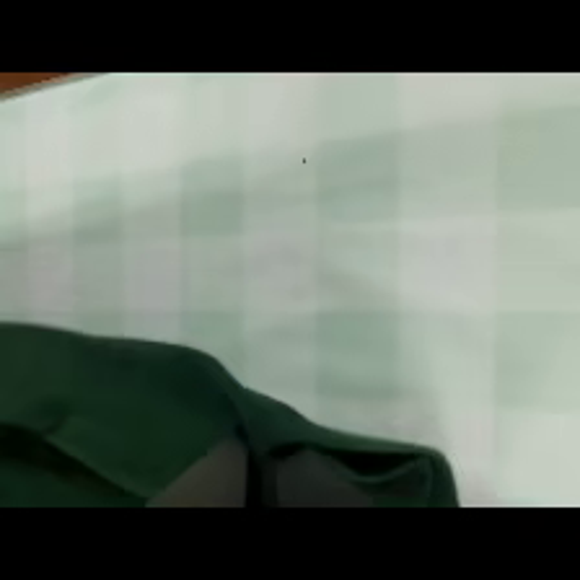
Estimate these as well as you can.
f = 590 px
the surface at 68,288 distance from lens: 36.0 centimetres.
the surface at 501,485 range from camera: 23.9 centimetres.
3D distance between the surface at 485,301 and the surface at 501,485: 7.4 centimetres.
range to the surface at 190,332: 31.5 centimetres.
3D dist the surface at 68,288 to the surface at 190,332: 9.4 centimetres.
farther from viewpoint the surface at 198,138 vs the surface at 379,353: The surface at 198,138.
depth of the surface at 488,301: 23.7 centimetres.
the surface at 485,301 distance from lens: 23.8 centimetres.
